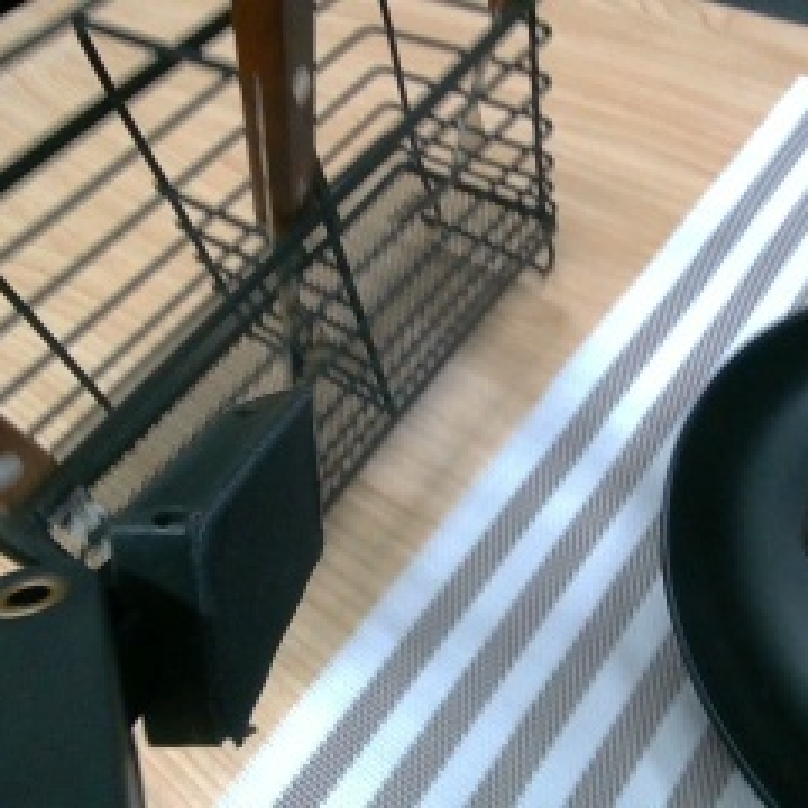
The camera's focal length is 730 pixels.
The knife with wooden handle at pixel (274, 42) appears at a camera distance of thirteen centimetres.
